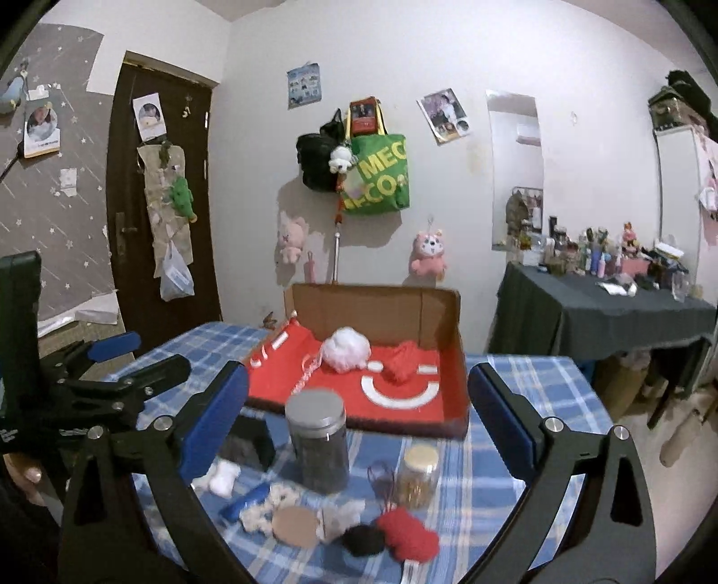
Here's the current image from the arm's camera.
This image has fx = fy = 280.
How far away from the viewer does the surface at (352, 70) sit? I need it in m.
1.209 m
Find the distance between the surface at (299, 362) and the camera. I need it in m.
0.532 m
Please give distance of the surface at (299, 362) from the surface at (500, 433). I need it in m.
0.495 m
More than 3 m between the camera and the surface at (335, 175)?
no
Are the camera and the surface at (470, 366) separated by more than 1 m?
no
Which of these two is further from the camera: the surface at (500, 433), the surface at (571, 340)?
the surface at (571, 340)
